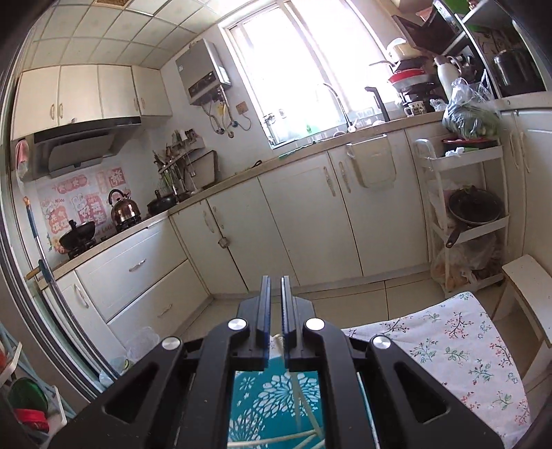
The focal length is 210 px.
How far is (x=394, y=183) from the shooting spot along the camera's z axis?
81.2 cm

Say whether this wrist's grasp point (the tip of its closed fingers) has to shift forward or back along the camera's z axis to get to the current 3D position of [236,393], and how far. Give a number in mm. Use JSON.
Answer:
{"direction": "forward", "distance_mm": 19}

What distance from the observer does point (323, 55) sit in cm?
113.2

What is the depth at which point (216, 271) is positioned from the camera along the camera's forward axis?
1388 mm

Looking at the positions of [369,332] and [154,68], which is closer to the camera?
[369,332]

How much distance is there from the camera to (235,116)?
1459 mm

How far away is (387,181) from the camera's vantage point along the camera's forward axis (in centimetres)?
73.2

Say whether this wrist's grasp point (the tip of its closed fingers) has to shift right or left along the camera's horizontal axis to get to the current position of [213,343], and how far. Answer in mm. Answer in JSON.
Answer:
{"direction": "left", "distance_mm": 24}

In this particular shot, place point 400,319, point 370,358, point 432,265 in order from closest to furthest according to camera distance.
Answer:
point 370,358
point 400,319
point 432,265

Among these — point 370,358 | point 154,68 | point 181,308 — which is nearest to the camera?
point 370,358

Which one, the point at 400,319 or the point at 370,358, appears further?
the point at 400,319

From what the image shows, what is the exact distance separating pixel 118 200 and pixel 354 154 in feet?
5.12

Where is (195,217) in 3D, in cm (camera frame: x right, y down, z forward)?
(-51.0, -8.5, 126.8)

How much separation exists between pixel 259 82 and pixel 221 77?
0.30m

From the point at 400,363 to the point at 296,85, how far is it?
1.67 m

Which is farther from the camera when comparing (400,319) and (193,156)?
(193,156)

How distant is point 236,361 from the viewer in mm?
65

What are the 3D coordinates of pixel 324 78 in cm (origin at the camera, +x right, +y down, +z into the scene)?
(34.6, -109.0, 120.6)

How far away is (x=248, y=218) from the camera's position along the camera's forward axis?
1.14 meters

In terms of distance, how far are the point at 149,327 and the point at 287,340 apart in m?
1.05

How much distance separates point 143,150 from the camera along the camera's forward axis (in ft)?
5.56

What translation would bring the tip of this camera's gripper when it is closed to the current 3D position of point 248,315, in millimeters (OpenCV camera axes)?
(-13, 0, -41)

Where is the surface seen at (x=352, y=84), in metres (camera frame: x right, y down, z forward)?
(0.531, -1.026, 1.155)

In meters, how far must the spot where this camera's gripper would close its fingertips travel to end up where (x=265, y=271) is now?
1.14

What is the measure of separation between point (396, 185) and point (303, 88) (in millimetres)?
1014

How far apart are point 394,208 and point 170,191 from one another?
171.3cm

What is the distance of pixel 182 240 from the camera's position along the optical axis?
1392mm
